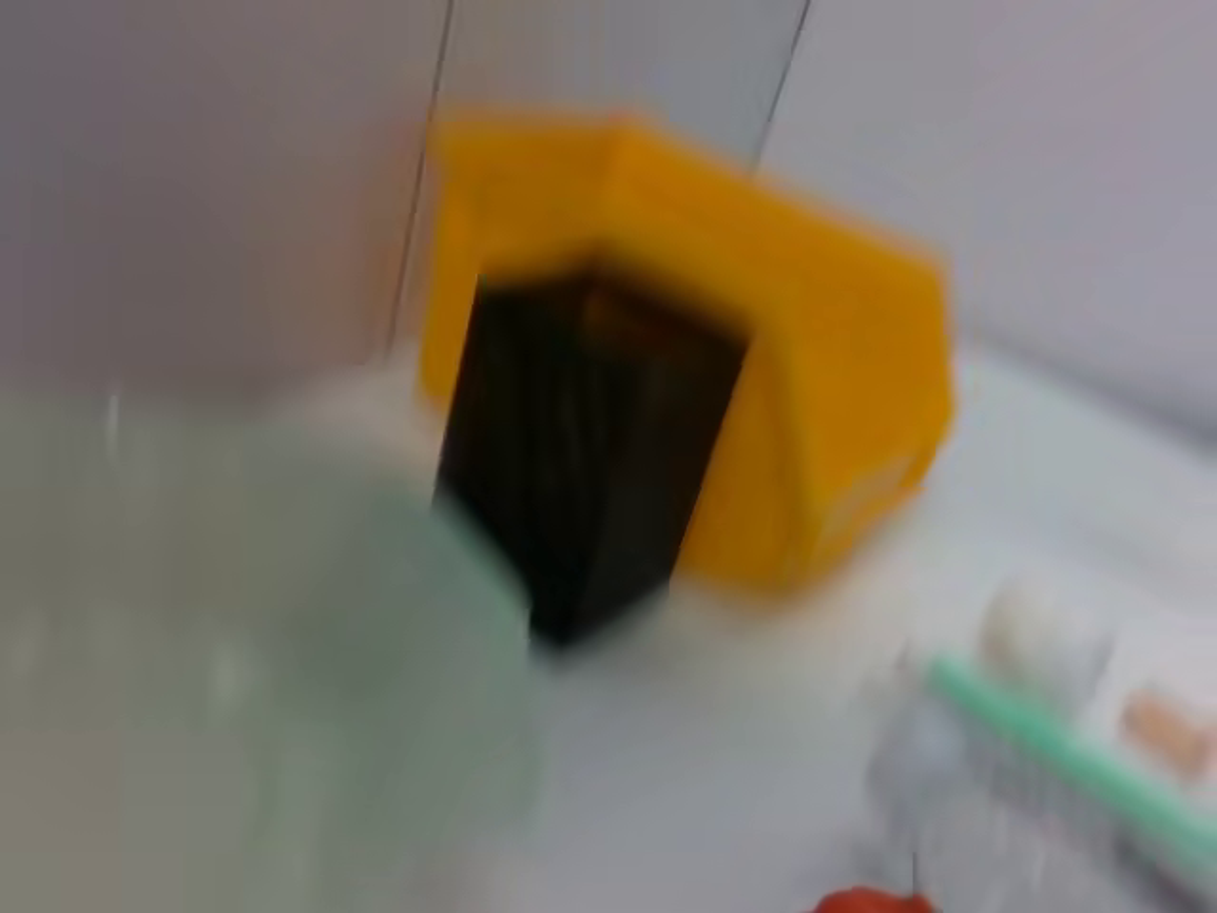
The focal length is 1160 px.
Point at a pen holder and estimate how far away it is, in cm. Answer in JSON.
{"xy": [580, 459], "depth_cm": 38.0}
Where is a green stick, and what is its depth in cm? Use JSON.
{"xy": [1084, 763], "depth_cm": 41.7}
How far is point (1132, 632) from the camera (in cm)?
52.6
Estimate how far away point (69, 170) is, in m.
0.38
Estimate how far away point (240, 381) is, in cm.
49.5
